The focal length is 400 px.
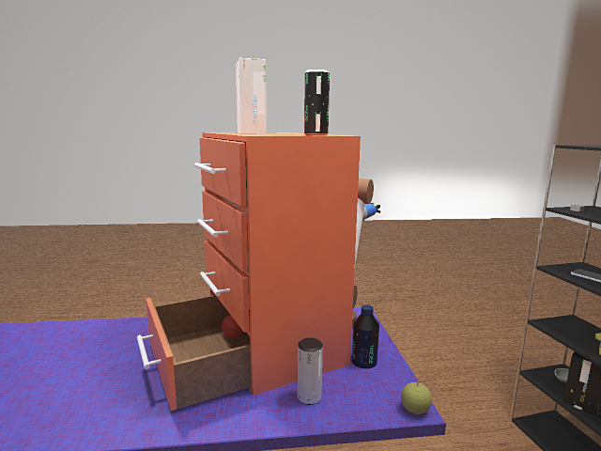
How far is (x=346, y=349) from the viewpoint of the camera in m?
0.991

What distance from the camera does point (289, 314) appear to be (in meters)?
0.891

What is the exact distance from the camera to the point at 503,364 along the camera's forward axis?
2306 mm

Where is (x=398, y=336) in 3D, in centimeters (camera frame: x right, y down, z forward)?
(63.4, 72.2, 259.8)

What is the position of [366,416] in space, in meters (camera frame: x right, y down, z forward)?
(0.136, 0.395, 0.829)

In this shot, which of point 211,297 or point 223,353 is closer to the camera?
point 223,353

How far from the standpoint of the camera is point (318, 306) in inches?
36.35

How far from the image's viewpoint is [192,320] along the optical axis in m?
1.124

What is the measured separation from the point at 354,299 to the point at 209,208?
0.502 metres

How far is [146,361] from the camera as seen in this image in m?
0.881

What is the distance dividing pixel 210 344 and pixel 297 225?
1.478 ft

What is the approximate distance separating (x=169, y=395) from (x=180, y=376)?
42 millimetres

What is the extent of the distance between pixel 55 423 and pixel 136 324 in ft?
1.341

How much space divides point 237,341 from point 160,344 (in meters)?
0.260

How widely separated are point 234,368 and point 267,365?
0.235 ft

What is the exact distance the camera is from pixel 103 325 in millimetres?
1197

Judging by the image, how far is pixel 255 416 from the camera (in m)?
0.828

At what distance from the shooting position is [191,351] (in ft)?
3.407

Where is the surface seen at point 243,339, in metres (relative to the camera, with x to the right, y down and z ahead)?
(-0.155, 0.312, 1.099)
